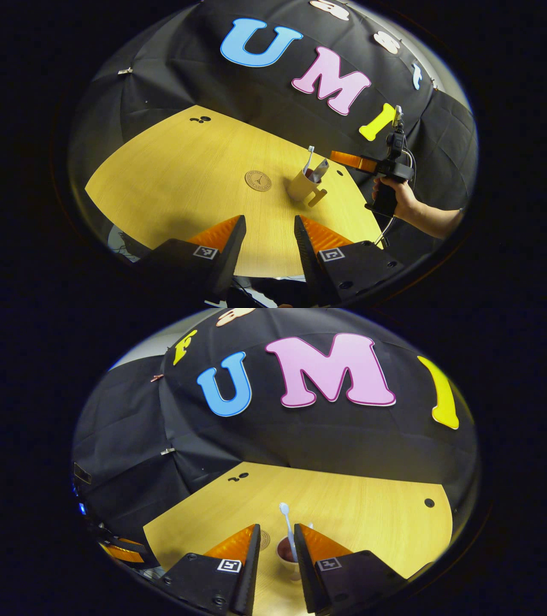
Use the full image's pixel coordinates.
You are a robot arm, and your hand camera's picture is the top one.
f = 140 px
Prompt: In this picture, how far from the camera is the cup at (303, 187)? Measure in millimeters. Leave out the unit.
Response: 395

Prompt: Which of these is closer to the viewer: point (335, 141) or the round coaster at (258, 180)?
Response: round coaster at (258, 180)

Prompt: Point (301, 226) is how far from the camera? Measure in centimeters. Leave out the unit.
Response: 11.9

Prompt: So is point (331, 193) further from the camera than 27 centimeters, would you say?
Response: Yes

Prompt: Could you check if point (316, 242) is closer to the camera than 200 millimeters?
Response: Yes

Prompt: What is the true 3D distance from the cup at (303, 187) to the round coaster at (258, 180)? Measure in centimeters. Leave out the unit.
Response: 14.0

